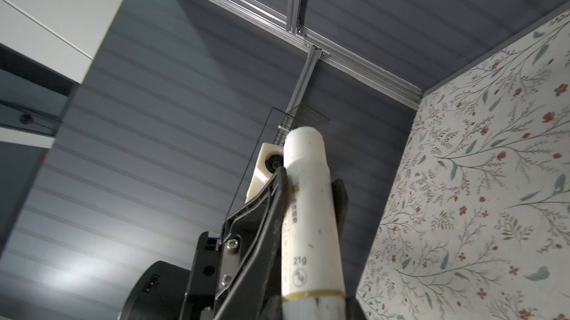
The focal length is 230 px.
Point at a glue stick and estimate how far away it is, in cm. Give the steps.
Position in the image: (310, 226)
Edge pixels: (281, 239), (339, 238)
Size in the image = √((339 - 281)² + (239 - 238)²) = 58 px
Actual size ≈ 2.3 cm
Distance from the camera = focal length · actual size / size in the image = 230 · 2.3 / 58 = 9.1 cm
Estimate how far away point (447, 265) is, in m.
0.406
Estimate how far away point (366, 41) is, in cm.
67.1
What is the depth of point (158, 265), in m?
0.200
